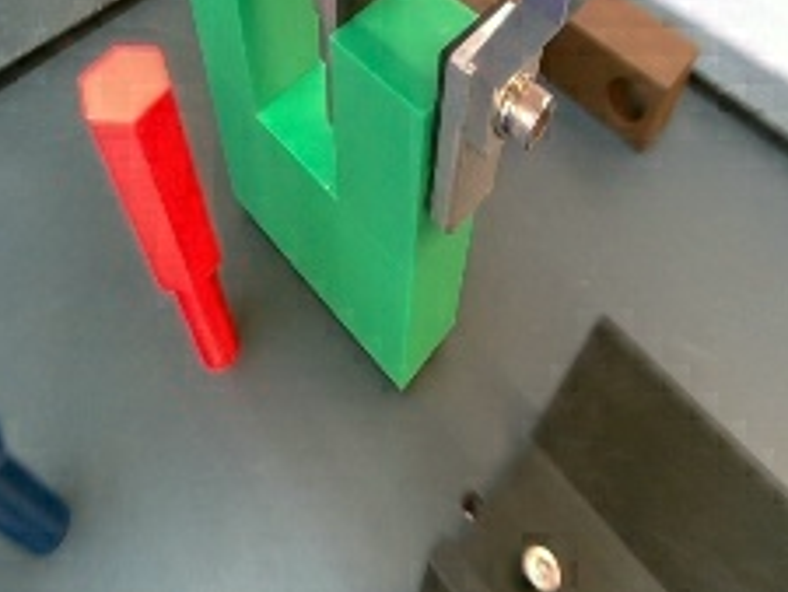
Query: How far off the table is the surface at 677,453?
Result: 29 millimetres
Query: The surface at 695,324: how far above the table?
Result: 0 millimetres
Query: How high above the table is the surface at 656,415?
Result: 31 millimetres
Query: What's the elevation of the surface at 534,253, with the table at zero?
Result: 0 millimetres
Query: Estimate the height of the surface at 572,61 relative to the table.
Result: 15 millimetres
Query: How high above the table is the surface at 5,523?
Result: 27 millimetres
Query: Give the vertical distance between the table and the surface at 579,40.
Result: 25 millimetres
